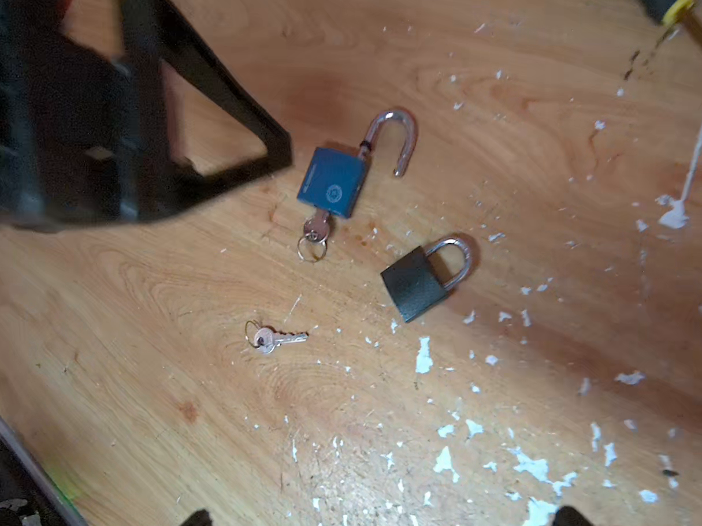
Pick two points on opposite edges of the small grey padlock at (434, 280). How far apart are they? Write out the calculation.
Physical span: about 3.1 cm
Endpoints: (413, 250), (446, 297)
Span in the image = sqrt((446 - 413)^2 + (297 - 250)^2) = 57 px
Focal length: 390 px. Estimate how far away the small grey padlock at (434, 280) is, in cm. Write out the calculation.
Depth = focal length * physical span / span in the image = 390 * 3.1 / 57 = 21.2 cm
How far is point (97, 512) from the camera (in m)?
0.29
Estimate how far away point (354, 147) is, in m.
0.26
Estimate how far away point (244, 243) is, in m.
0.28
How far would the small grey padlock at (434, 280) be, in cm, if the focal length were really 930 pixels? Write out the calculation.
Depth = focal length * physical span / span in the image = 930 * 3.1 / 57 = 50.6 cm
